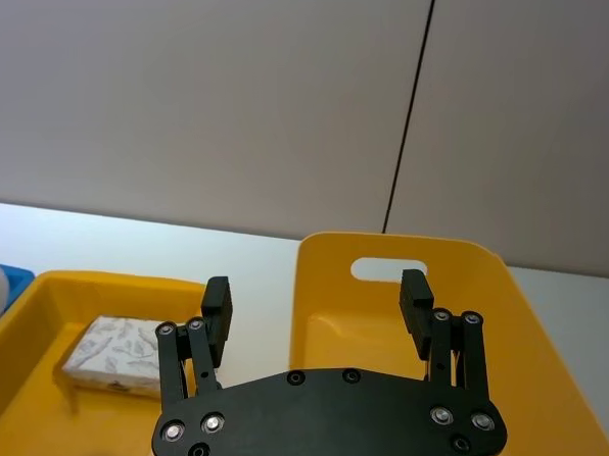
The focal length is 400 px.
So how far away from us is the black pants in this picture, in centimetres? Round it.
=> This photo doesn't show any black pants.
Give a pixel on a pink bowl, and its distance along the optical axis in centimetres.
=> I can't answer that: there isn't a pink bowl in the photo.
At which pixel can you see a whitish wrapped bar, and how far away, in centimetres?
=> <110, 350>, 34 cm
